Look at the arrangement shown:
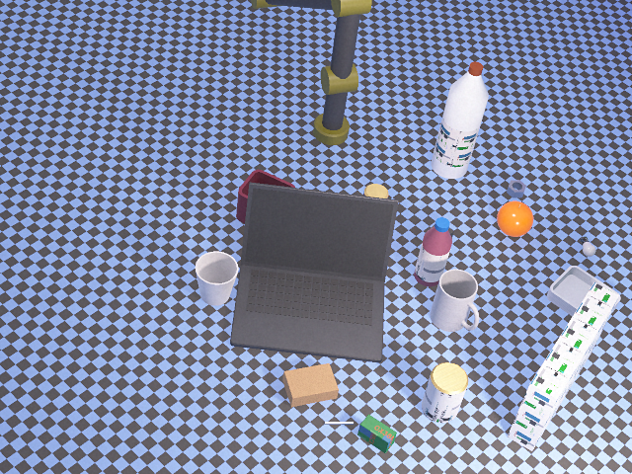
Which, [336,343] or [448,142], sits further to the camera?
[448,142]

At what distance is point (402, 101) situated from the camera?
2.964 meters

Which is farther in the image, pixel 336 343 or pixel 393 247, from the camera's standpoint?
pixel 393 247

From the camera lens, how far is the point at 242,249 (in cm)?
253.4

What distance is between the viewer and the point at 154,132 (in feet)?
9.182

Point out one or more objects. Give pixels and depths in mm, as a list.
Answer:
- mug (454, 301): 2432 mm
- nut (514, 186): 2802 mm

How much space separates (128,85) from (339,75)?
1.793 feet

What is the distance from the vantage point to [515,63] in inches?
122.29

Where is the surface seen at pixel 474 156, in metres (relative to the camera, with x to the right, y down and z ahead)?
(0.380, -0.193, 2.863)

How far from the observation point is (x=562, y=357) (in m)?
2.258

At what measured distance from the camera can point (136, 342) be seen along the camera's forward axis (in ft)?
7.894

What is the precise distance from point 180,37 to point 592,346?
4.336 feet

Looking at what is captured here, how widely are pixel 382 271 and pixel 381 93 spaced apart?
0.604m

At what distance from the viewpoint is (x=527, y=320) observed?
2551 millimetres

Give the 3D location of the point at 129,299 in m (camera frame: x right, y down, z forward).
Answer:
(-0.386, 0.130, 2.474)

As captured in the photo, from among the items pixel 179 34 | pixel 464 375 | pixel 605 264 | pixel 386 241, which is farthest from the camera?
pixel 179 34

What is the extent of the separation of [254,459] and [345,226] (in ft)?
1.765

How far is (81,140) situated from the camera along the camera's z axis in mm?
2756
